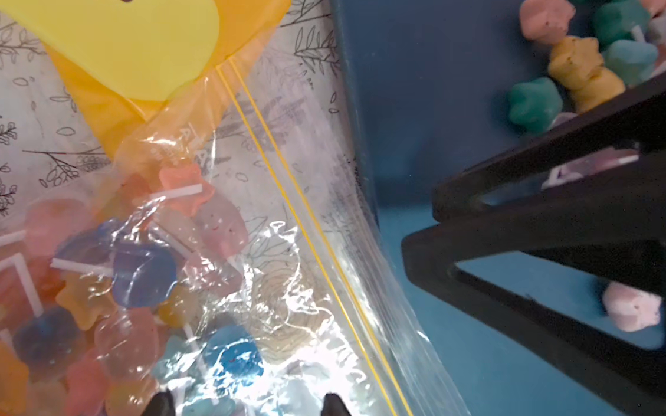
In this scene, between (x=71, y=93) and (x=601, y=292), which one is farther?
(x=601, y=292)

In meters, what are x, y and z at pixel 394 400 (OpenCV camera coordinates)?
(0.023, 0.076, 0.181)

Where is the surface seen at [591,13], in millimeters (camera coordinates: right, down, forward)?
(125, -92, 224)

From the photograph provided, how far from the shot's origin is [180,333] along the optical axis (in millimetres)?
139

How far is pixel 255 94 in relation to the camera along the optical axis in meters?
0.160

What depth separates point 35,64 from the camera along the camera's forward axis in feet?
0.414

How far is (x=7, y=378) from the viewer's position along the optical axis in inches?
4.30

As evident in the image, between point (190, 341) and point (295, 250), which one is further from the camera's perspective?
point (295, 250)

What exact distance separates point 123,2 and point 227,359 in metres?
0.125

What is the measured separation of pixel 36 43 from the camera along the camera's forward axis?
126 mm

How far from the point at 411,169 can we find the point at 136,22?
12.5 cm

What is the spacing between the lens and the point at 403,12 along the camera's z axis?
0.604ft

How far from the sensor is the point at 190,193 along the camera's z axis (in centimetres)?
14.1

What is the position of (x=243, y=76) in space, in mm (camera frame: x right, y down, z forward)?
(-36, -48, 150)

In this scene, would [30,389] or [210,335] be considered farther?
[210,335]

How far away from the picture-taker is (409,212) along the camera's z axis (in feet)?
0.600

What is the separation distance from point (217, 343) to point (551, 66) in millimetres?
191

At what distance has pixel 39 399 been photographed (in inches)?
4.44

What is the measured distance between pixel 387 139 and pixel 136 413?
5.46 inches

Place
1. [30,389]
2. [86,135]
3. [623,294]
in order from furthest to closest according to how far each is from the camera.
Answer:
[623,294] > [86,135] > [30,389]

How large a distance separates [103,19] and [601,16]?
0.226m

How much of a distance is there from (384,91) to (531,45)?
83 mm

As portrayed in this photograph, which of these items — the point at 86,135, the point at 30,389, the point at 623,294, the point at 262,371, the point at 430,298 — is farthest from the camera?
the point at 623,294
